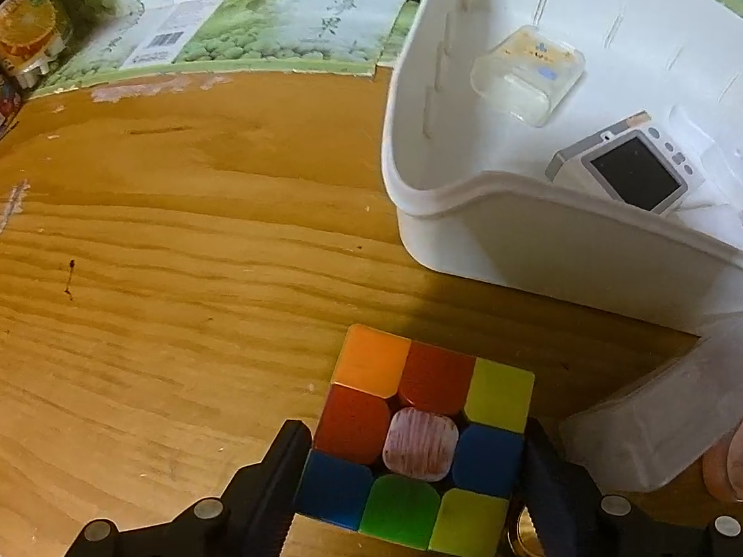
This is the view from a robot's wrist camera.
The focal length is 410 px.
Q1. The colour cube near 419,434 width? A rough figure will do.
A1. 52mm.

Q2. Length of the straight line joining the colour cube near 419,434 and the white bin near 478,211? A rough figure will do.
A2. 62mm.

